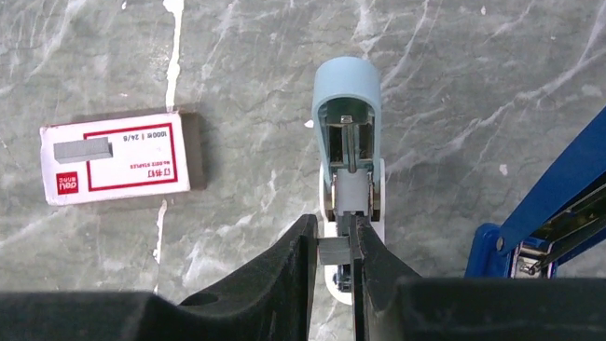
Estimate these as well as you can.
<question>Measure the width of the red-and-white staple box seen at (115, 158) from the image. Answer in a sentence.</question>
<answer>I'd say 0.038 metres.</answer>
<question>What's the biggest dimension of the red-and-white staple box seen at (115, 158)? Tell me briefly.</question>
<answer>close to 0.072 metres</answer>
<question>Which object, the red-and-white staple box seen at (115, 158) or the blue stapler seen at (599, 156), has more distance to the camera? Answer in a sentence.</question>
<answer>The red-and-white staple box is more distant.</answer>
